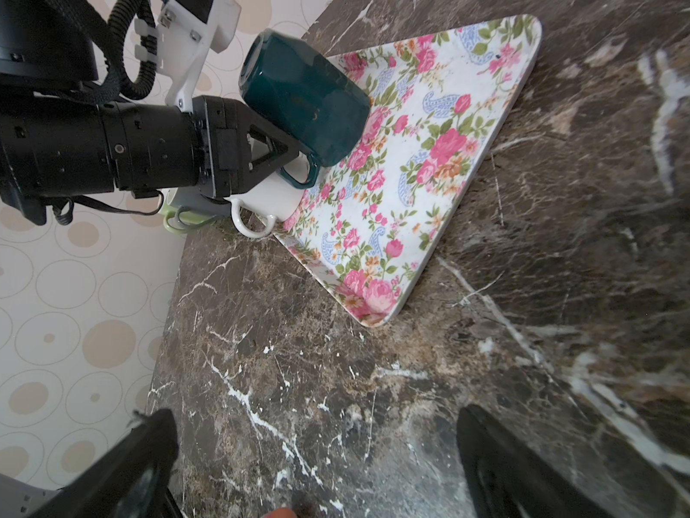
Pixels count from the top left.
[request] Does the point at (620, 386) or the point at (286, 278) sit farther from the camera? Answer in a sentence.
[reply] When the point at (620, 386) and the point at (286, 278) are compared by camera distance, the farther is the point at (286, 278).
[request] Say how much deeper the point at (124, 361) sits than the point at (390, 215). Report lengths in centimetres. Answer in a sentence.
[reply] The depth of the point at (124, 361) exceeds that of the point at (390, 215) by 41.6 cm.
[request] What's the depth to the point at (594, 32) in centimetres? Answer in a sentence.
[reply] In camera coordinates, the point at (594, 32) has a depth of 17.5 cm.
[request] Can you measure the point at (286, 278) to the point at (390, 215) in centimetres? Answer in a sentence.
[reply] The point at (286, 278) and the point at (390, 215) sit about 15.1 cm from each other.
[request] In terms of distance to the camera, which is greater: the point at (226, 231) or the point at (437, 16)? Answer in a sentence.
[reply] Ranking the point at (226, 231) and the point at (437, 16) by depth, the farther comes out as the point at (226, 231).
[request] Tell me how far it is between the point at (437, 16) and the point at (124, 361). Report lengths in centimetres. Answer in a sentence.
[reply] A straight line from the point at (437, 16) to the point at (124, 361) would be 85.0 cm long.
